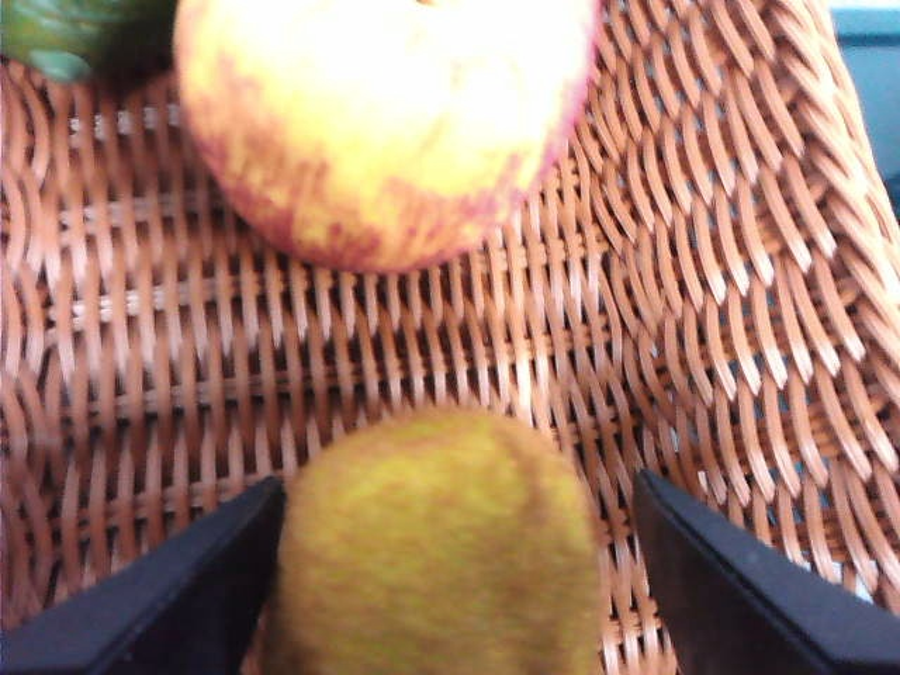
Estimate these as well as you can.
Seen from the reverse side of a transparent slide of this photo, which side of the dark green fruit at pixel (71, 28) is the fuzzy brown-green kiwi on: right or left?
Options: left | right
left
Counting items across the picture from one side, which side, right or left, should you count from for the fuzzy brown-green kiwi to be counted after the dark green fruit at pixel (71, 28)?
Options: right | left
left
